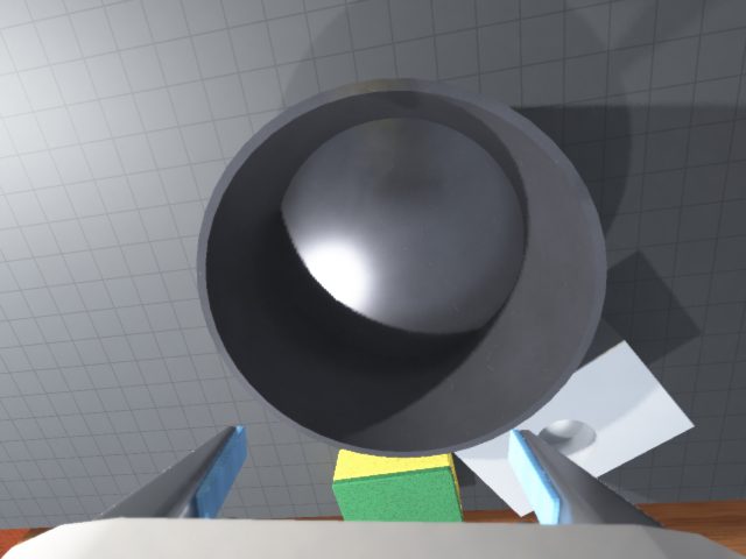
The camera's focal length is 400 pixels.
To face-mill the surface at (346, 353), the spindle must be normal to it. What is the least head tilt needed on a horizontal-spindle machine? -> 9°.
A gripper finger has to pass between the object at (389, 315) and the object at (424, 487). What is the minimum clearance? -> 2.5 inches.
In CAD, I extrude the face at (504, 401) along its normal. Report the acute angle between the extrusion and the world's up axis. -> 87°.
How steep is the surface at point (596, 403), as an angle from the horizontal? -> 0°.
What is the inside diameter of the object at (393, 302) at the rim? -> 6.7 inches.
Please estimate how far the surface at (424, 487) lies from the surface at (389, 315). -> 4.8 inches.
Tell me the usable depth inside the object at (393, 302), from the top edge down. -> 3.1 inches.
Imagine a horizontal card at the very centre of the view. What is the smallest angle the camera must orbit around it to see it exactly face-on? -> 22°.
